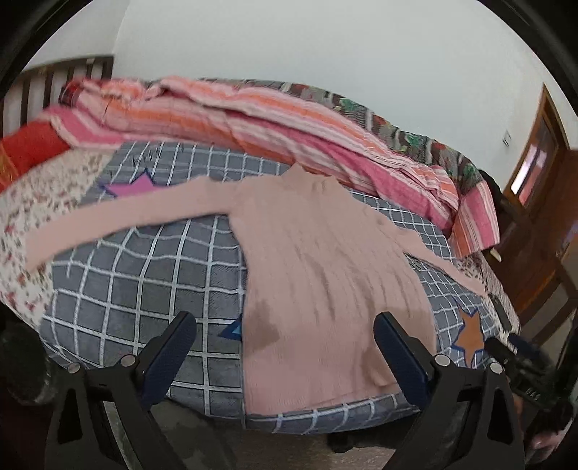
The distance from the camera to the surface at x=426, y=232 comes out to 59.1cm.
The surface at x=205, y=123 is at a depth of 52.0cm.
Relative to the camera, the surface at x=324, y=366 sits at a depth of 23.2cm.
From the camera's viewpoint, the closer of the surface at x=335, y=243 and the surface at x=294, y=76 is the surface at x=335, y=243.
